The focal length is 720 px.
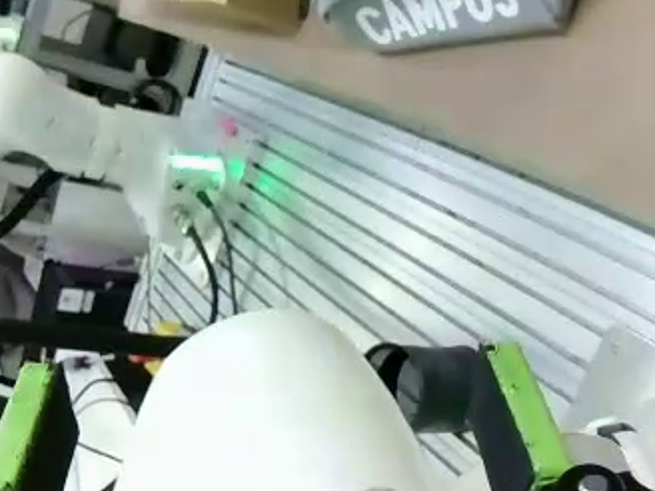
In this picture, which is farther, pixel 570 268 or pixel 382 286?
pixel 382 286

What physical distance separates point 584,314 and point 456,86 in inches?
7.94

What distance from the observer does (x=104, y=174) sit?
97.7cm

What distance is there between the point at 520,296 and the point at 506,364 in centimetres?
50.0

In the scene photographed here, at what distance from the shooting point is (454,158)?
0.678m

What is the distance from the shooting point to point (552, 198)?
0.587 metres

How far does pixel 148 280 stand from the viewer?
106.2cm

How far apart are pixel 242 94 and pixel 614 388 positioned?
622 mm

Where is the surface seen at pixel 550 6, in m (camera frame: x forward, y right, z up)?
(0.432, 0.145, 0.147)

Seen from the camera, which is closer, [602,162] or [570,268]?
[602,162]

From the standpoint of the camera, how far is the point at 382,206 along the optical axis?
74.1cm

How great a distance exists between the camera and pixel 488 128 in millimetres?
487

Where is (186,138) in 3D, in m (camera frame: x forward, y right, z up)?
(1.017, -0.200, 0.152)

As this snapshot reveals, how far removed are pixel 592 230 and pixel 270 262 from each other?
0.418m

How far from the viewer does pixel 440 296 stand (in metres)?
0.678

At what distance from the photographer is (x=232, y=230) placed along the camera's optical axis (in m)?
0.920

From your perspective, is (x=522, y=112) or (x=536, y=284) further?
(x=536, y=284)

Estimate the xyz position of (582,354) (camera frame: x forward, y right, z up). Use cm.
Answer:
(54.1, 19.8, -8.6)

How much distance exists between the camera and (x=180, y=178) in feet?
3.322

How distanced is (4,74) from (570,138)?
682mm

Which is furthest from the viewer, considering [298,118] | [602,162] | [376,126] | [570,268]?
[298,118]

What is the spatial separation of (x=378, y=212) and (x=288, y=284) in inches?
6.01

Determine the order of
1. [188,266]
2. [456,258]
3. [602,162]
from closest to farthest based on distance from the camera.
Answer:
[602,162] → [456,258] → [188,266]
